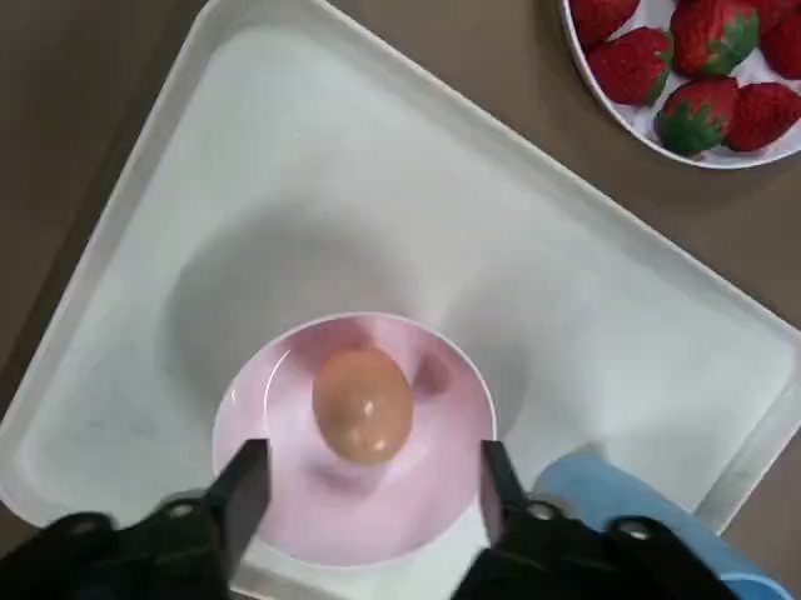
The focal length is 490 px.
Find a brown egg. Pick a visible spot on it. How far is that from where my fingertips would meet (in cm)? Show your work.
Where the fingertips would meet: at (376, 464), depth: about 15.6 cm
Brown egg: at (363, 403), depth: about 19.7 cm
Ahead = object depth - fingertip depth = 19.7 - 15.6 = 4.1 cm
Right of the fingertips: about -0.8 cm
Down from the fingertips: about -1.2 cm
Distance = sqrt(ahead^2 + right^2 + down^2) = sqrt(4.1^2 + (-0.8)^2 + (-1.2)^2) = 4.3 cm
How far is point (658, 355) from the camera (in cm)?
27.0
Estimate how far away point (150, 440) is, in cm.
23.3
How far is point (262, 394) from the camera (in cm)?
23.3
